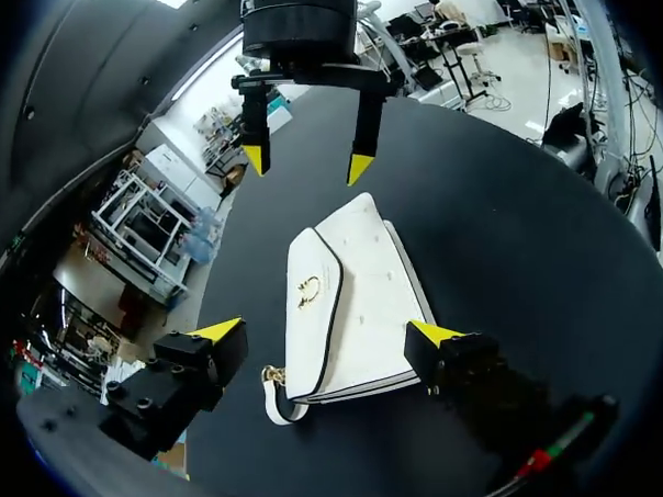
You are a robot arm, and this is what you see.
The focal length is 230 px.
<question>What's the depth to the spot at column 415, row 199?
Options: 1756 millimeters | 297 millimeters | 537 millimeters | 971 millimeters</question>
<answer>297 millimeters</answer>
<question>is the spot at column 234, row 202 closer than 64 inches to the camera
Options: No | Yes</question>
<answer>Yes</answer>
